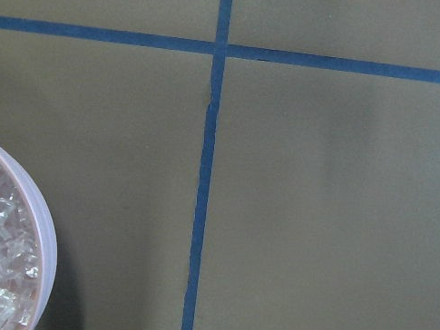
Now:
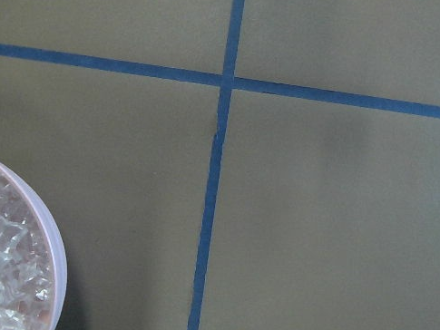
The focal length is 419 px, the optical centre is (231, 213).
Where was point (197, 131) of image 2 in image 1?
[190, 102]
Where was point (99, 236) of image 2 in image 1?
[91, 213]
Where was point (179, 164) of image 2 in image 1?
[171, 137]
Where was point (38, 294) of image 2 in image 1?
[28, 272]
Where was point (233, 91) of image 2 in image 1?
[227, 59]
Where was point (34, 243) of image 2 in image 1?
[21, 219]
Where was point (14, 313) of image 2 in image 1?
[4, 291]
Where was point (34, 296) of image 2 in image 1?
[25, 274]
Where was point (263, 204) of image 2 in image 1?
[260, 177]
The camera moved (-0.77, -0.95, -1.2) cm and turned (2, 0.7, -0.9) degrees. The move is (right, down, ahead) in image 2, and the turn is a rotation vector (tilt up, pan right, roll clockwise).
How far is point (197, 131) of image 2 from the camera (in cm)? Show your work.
Same point in image 1: (190, 102)
Lens distortion: small
Corrected for the turn = (190, 102) rotated by (-2, -0.7, 0.9) degrees = (187, 117)
Parallax in y = 117 - 131 = -14 px
Pixels from centre = 117 - 213 = -96 px
Depth = (focal length * move down - pixels from centre * move ahead) / parallax = (419 * (-0.95) - (-96) * (-1.2)) / (-14) = (-398.05 - 115.2) / (-14) = -513.25 / (-14) = 36.7 cm
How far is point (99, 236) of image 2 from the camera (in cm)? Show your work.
Same point in image 1: (91, 213)
Lens distortion: small
Corrected for the turn = (91, 213) rotated by (-2, -0.7, 0.9) degrees = (85, 225)
Parallax in x = 85 - 99 = -14 px
Pixels from centre = 85 - 231 = -146 px
Depth = (focal length * move right - pixels from centre * move ahead) / parallax = (419 * (-0.77) - (-146) * (-1.2)) / (-14) = (-322.63 - 175.2) / (-14) = -497.83 / (-14) = 35.6 cm
